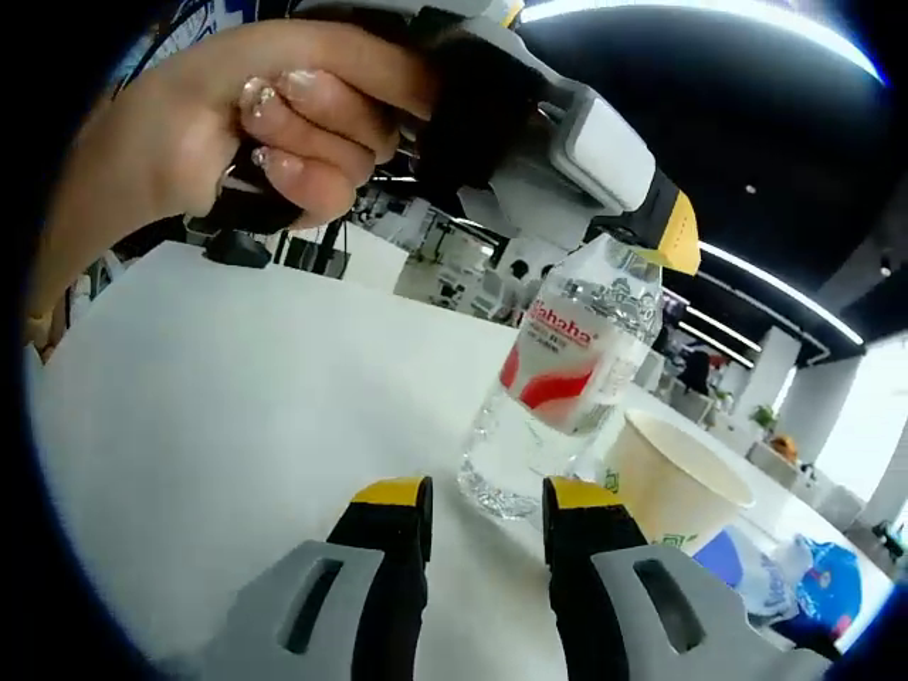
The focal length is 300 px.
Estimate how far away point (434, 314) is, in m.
0.540
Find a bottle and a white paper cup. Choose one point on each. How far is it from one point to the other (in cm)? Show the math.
Bottle: pixel (590, 325), depth ~ 10.5 cm
White paper cup: pixel (678, 490), depth ~ 7.0 cm
Difference across the image ~ 5.5 cm
Depth difference = 10.5 - 7.0 = 3.5 cm
Total distance = sqrt(difference across the image**2 + depth difference**2) = sqrt(5.5**2 + 3.5**2) = 6.5 cm
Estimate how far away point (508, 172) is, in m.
0.068
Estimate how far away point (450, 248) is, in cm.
486.4
